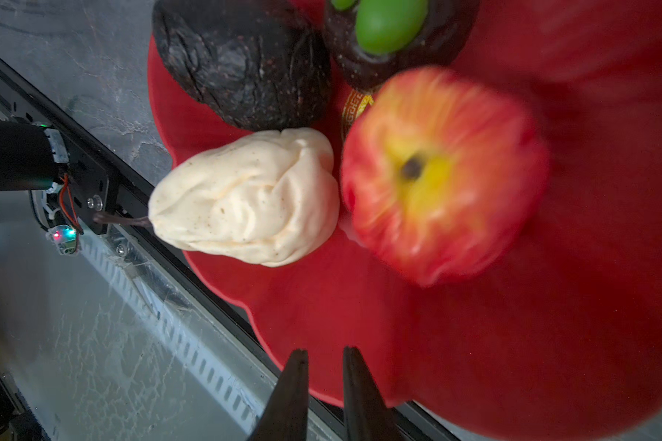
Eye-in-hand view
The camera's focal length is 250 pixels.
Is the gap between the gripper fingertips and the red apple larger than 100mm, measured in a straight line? No
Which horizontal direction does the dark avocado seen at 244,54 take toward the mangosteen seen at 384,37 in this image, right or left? Right
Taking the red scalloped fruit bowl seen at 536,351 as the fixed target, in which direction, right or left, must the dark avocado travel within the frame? Right
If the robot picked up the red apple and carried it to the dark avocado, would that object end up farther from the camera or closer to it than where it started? Farther
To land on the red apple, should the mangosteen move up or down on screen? Down
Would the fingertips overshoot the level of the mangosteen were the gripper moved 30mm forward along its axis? No
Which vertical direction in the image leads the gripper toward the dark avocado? Up
